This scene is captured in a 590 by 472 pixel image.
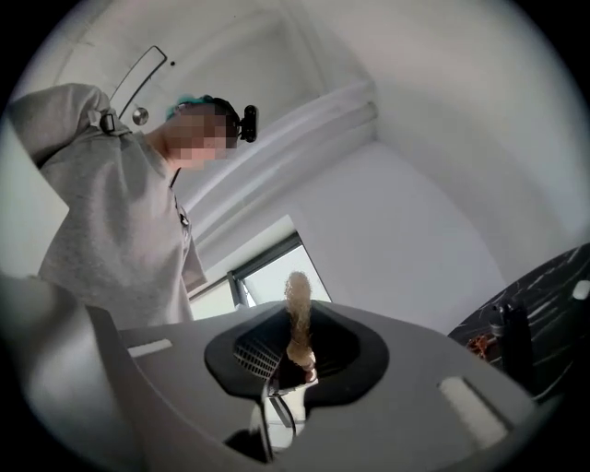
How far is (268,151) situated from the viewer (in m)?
0.86

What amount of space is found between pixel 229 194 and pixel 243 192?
0.12 metres

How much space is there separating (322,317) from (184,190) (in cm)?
116.9

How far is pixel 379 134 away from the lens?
3.029 ft

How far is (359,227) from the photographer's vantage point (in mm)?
879

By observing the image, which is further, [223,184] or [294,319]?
[223,184]

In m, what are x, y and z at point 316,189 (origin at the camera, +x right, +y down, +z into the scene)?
(0.172, -0.353, 1.097)

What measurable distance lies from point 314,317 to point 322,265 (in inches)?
33.36

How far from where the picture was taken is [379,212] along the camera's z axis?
84.9cm

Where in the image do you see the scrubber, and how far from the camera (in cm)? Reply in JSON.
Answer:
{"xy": [299, 319], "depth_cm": 9.3}

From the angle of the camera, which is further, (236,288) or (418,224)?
(236,288)

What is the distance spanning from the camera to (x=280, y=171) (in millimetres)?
1027

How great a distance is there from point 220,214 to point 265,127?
0.79 m

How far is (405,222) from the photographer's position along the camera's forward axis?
0.76 m

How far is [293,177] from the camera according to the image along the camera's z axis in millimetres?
1116

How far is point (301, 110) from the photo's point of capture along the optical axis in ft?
2.27

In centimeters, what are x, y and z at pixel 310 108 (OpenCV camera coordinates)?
(9.1, -76.9, 68.9)

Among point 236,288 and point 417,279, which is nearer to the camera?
point 417,279
